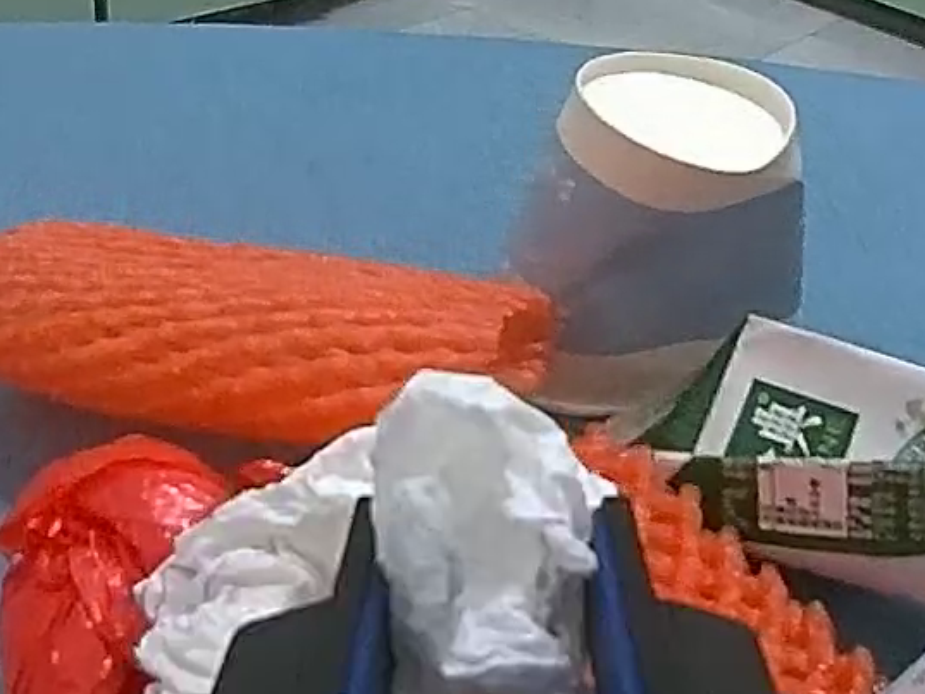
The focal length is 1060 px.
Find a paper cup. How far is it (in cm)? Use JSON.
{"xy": [662, 216], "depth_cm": 21.1}
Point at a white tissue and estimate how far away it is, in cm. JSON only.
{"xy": [481, 496], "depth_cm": 10.4}
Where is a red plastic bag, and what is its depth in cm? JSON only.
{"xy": [99, 519], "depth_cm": 16.1}
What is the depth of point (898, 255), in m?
0.316
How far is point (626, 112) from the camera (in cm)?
21.1
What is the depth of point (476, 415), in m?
0.110
